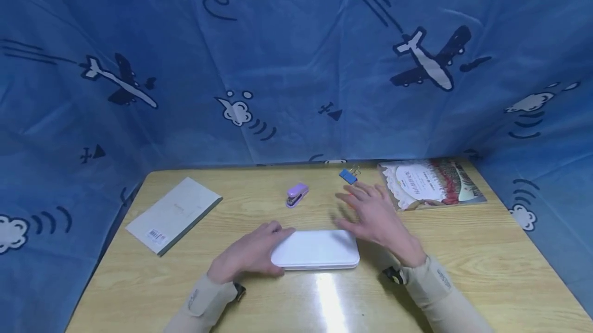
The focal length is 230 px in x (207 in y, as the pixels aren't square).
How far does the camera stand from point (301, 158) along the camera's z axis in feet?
2.19

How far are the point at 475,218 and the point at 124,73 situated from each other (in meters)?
0.87

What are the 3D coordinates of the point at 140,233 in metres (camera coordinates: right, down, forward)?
(-0.389, 0.186, 0.581)

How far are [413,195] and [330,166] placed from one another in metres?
0.24

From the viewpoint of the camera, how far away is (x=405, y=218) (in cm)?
57.5

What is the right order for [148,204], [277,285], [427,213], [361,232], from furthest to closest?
[148,204] > [427,213] > [277,285] > [361,232]

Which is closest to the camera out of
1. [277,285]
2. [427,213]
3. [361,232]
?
[361,232]

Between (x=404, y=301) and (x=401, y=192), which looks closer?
(x=404, y=301)

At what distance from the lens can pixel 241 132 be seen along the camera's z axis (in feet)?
1.95

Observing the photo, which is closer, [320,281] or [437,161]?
[320,281]

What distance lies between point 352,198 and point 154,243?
0.48 m

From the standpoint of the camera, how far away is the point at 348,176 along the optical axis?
2.206ft

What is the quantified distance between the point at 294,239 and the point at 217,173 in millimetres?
353

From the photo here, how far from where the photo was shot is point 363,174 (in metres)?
0.68

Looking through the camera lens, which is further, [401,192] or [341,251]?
[401,192]

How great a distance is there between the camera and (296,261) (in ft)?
1.60

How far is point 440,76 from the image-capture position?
448 mm

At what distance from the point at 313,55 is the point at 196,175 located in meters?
0.51

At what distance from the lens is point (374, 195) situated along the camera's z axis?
18.78 inches

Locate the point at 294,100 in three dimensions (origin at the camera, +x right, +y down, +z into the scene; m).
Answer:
(-0.004, -0.166, 0.524)

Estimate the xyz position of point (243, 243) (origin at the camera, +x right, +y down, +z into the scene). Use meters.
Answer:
(-0.103, 0.166, 0.451)

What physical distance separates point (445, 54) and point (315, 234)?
1.522 ft

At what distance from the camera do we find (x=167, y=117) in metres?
0.56
